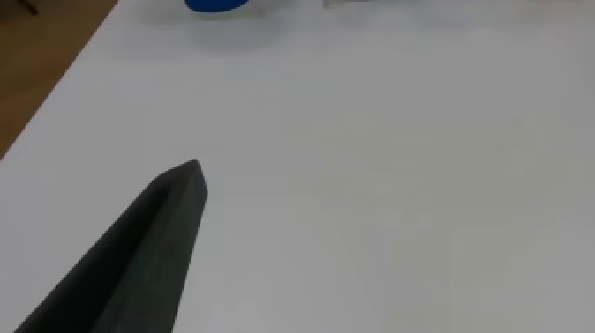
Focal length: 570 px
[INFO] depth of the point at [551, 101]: 15 in
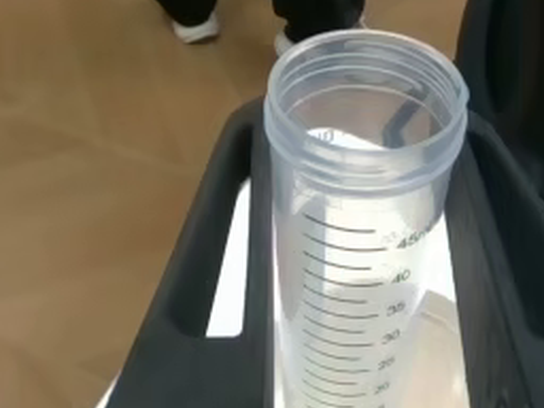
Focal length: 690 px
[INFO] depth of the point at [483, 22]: 27 in
